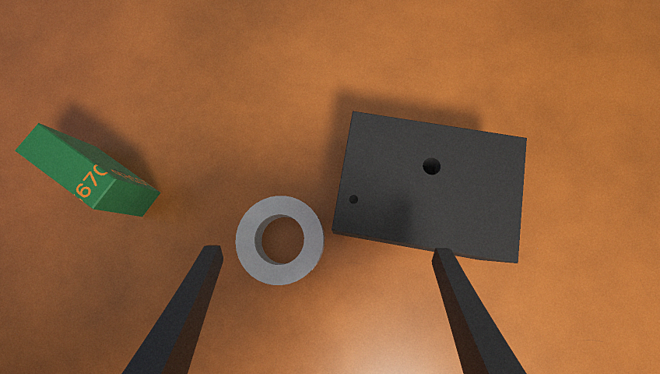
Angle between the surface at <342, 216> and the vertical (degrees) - 90 degrees
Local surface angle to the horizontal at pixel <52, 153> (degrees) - 0 degrees
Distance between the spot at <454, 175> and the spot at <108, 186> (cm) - 20 centimeters
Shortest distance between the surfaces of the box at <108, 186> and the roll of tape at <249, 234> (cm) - 7 centimeters
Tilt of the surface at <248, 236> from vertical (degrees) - 90 degrees
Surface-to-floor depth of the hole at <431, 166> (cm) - 2 centimeters
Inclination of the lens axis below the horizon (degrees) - 79 degrees
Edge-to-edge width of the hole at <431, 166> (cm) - 1 centimeter
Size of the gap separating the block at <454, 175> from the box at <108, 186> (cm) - 13 centimeters
